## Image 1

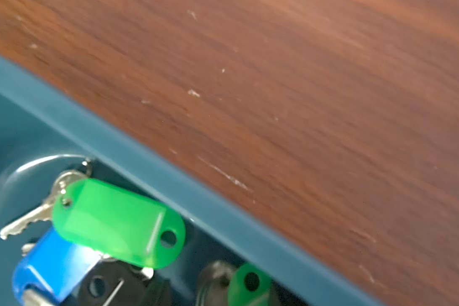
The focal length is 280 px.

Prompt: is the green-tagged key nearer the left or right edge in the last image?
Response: Left.

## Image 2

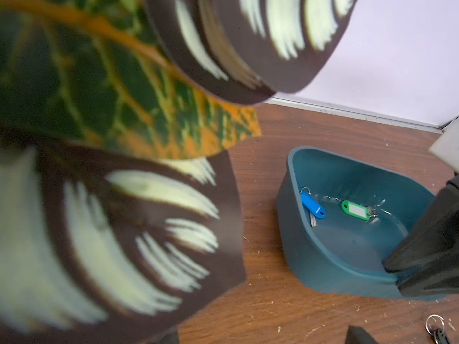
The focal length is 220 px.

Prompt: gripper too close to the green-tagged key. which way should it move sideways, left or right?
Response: Left.

